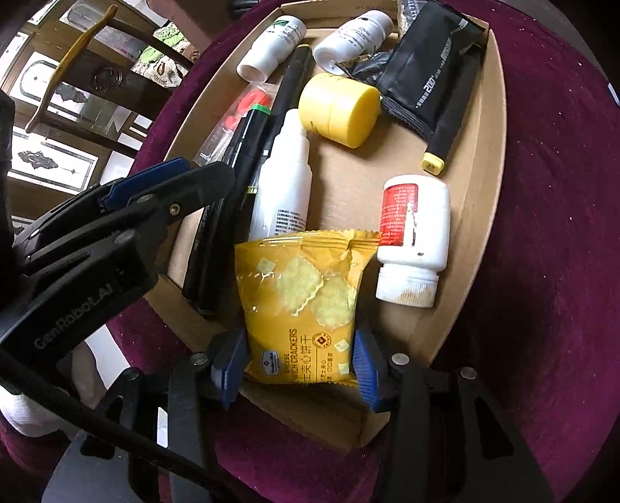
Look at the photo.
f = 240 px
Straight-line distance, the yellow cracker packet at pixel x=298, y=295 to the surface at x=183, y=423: 68 millimetres.
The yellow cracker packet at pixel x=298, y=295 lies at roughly 100 millimetres from the camera.
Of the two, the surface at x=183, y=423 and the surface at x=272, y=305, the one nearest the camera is the surface at x=183, y=423.
